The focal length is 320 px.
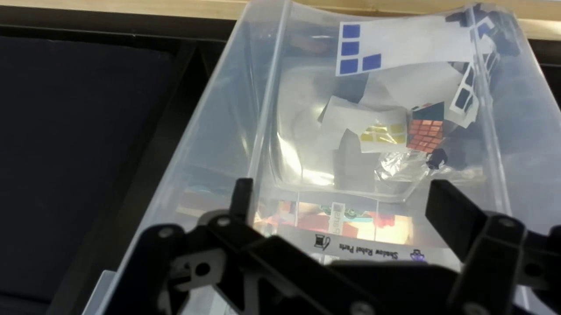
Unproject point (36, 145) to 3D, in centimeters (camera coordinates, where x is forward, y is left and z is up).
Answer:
(30.2, 23.1, 1.3)

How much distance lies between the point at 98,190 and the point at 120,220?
4.7cm

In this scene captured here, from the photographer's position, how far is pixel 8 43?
1.237ft

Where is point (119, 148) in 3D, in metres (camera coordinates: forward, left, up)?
(0.297, 0.150, 0.009)

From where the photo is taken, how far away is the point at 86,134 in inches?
12.05

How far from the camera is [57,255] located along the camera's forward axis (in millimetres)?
248

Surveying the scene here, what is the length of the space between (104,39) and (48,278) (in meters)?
0.259

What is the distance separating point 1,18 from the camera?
1.259ft

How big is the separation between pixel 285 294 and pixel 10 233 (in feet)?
0.932

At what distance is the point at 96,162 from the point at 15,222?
7.6 centimetres

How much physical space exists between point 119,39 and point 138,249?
1.113 ft

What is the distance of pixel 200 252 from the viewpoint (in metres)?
0.110

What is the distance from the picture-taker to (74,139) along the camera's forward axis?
304 mm

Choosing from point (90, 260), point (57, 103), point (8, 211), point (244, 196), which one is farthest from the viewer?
point (57, 103)

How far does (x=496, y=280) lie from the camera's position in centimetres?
8.1

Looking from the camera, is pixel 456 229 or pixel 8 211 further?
pixel 8 211

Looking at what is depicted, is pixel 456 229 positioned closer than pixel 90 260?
Yes

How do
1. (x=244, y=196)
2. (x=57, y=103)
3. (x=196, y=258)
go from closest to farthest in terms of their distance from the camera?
(x=196, y=258) → (x=244, y=196) → (x=57, y=103)

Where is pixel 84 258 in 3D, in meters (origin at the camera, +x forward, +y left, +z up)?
(0.226, 0.139, -0.070)

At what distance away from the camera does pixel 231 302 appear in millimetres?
108

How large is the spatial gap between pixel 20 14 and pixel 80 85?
0.146 metres

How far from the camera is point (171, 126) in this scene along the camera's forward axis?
0.309 m

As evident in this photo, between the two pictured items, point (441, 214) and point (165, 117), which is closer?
point (441, 214)
